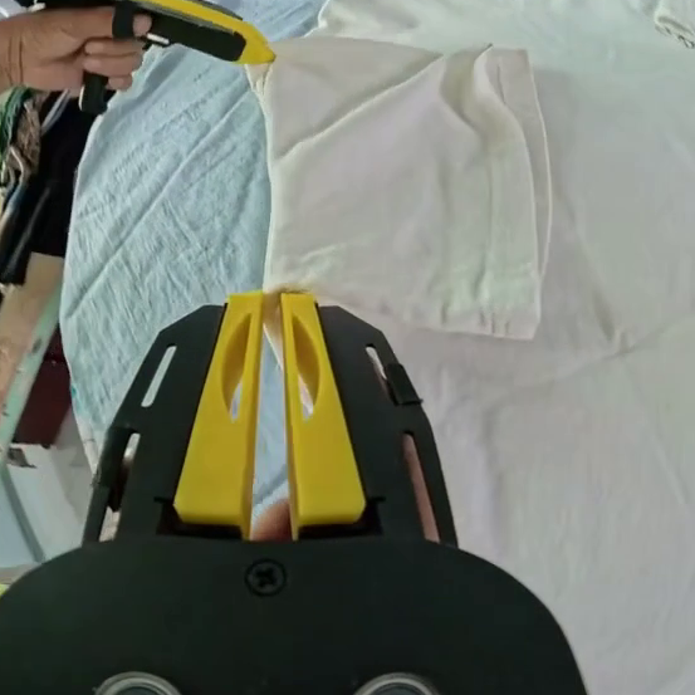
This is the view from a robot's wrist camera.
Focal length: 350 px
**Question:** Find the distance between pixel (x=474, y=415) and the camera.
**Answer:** 17.4 cm

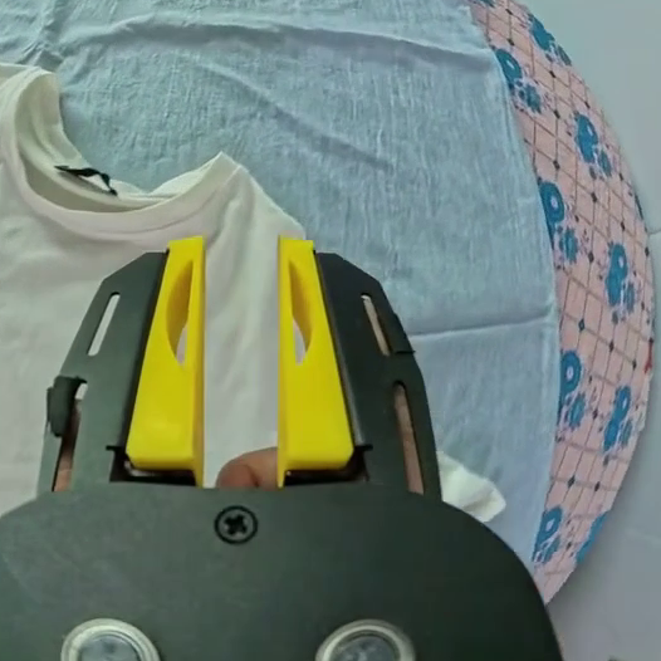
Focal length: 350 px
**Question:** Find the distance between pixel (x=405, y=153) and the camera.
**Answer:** 30.7 cm

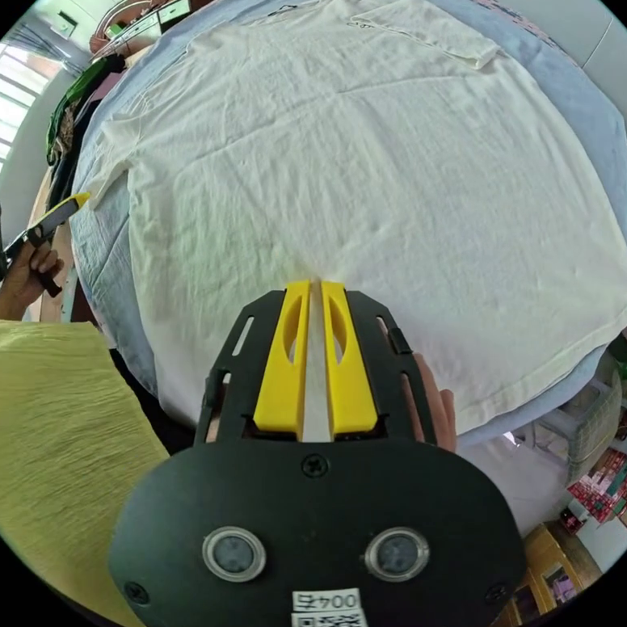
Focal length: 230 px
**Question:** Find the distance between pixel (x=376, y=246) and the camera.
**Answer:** 18.1 cm

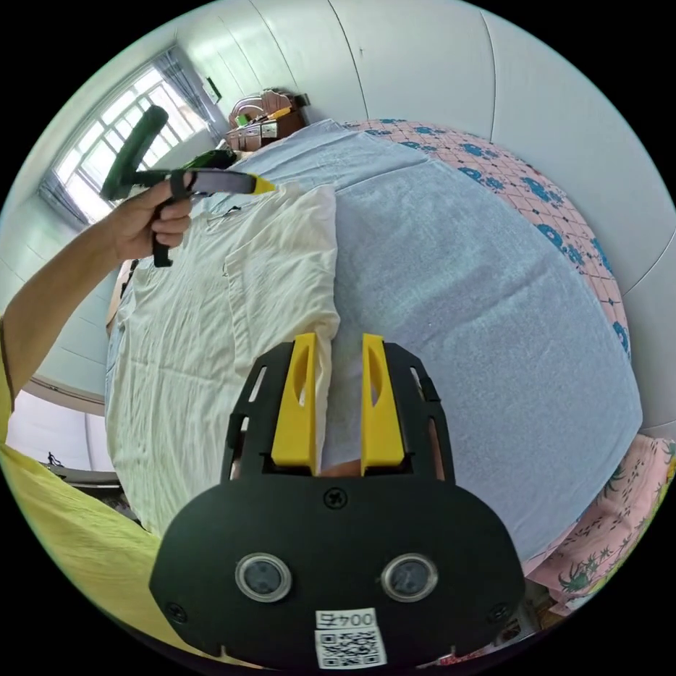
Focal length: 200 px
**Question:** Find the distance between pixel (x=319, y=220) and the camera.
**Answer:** 26.5 cm

